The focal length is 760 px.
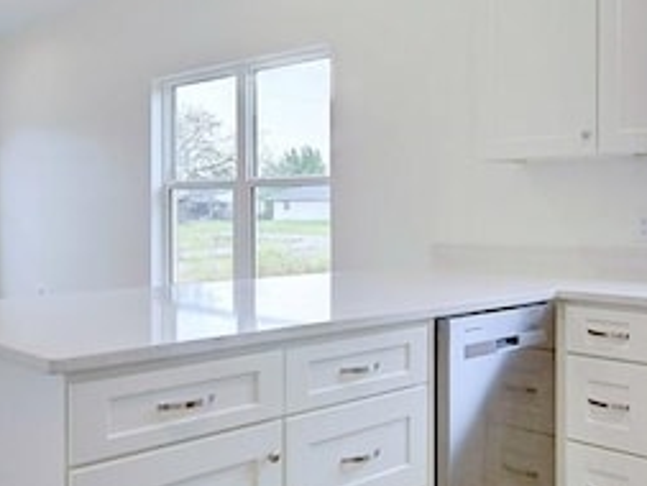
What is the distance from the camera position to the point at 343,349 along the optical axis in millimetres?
1956

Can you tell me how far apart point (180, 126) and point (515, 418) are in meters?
3.59

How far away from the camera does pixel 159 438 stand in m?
1.54

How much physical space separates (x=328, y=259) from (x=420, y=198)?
0.75m

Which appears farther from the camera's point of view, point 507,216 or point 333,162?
point 333,162

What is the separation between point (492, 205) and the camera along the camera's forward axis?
11.5 ft

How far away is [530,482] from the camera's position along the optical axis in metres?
2.56

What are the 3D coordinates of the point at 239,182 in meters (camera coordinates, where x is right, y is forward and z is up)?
(-0.55, 4.86, 0.39)

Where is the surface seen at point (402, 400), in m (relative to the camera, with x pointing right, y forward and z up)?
(0.21, 2.14, -0.43)

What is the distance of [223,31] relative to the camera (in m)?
4.80

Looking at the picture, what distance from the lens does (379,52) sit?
3935 mm

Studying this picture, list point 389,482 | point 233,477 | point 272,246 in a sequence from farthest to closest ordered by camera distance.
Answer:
point 272,246 → point 389,482 → point 233,477

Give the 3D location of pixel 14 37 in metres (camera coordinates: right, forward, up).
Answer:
(-2.90, 6.86, 1.92)

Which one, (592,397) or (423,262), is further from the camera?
(423,262)

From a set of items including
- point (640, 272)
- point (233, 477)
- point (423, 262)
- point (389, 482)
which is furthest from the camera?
point (423, 262)

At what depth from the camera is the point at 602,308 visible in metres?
2.54

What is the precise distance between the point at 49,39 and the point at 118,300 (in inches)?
196

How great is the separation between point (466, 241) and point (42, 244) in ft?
14.1

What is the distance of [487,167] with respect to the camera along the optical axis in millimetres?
3527

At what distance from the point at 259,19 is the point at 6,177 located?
364cm

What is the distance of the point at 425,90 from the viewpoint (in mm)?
3751

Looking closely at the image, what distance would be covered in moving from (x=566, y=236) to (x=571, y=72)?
71 centimetres

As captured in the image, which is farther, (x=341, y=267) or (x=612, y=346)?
(x=341, y=267)
